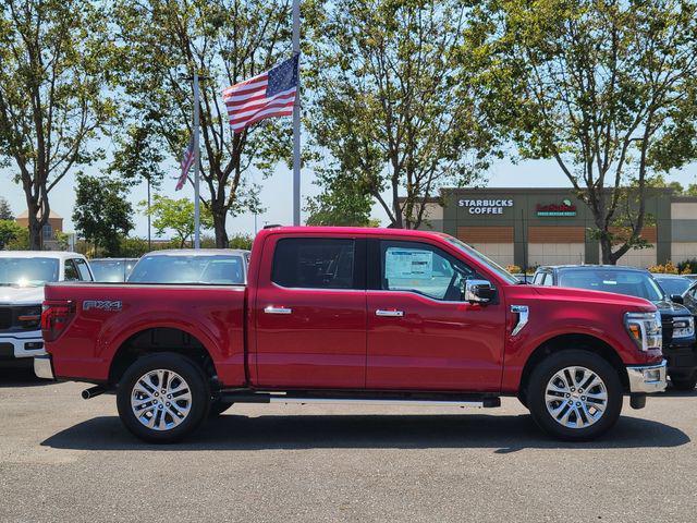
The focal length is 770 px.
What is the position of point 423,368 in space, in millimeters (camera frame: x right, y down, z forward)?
(670, 964, 6930)

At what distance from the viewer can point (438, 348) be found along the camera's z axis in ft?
22.8

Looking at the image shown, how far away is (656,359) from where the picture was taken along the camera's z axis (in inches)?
280

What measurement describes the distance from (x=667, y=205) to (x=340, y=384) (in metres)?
56.3

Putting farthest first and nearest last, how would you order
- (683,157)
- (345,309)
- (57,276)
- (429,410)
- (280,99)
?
(683,157), (280,99), (57,276), (429,410), (345,309)

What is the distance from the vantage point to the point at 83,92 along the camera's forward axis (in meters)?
27.0

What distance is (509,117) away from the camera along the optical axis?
24781 mm

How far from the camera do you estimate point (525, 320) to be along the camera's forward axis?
274 inches

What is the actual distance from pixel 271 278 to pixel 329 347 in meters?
0.84

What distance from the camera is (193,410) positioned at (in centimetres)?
701

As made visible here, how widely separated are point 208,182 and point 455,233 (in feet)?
102

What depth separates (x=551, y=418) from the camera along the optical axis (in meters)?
6.98

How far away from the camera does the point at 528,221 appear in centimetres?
5669

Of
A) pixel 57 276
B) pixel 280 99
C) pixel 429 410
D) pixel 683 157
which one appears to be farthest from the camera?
pixel 683 157

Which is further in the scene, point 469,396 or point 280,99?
point 280,99

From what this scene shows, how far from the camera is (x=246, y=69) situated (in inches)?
1033

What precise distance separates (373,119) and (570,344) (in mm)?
19264

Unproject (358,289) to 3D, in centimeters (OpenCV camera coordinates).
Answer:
(10, 26, 709)

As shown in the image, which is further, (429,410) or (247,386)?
(429,410)

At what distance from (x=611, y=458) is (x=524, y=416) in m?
1.98

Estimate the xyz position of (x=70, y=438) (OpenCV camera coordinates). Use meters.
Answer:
(-2.64, 1.68, 7.31)

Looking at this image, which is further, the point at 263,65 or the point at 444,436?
the point at 263,65

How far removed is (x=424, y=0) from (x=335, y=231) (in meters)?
19.3
